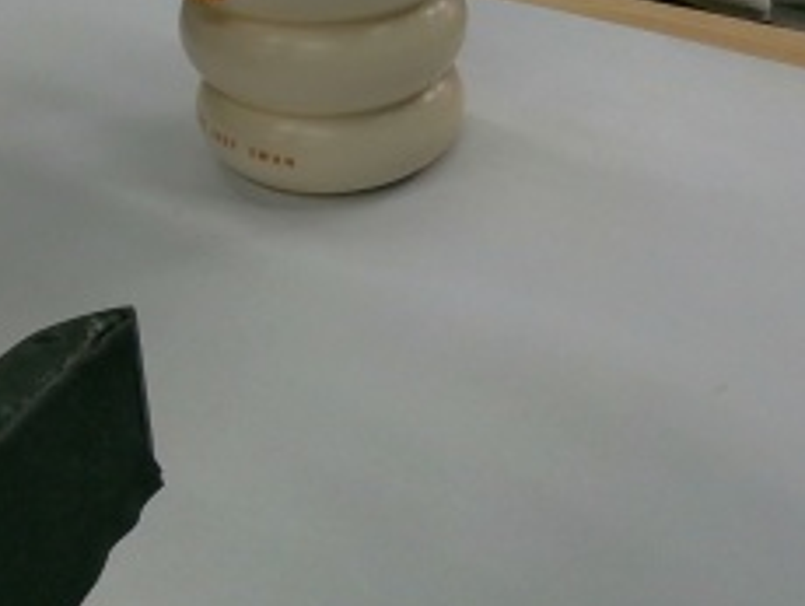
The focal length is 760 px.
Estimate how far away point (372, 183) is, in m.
0.28
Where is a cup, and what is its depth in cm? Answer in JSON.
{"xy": [323, 40], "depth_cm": 24.0}
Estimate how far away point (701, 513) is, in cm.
18.5
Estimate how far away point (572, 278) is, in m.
0.25
